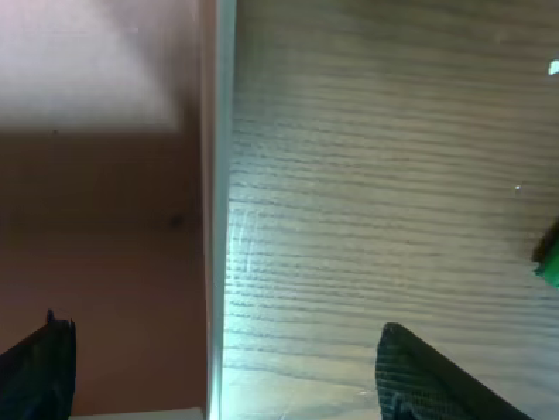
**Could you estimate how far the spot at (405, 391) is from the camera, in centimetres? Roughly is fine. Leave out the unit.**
8

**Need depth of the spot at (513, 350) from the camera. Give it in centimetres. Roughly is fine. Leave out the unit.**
22

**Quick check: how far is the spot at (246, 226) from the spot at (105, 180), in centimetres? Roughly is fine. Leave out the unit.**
5

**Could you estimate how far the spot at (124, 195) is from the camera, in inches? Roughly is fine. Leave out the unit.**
6

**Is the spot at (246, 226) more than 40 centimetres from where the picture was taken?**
No

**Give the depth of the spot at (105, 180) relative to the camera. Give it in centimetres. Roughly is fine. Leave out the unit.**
15

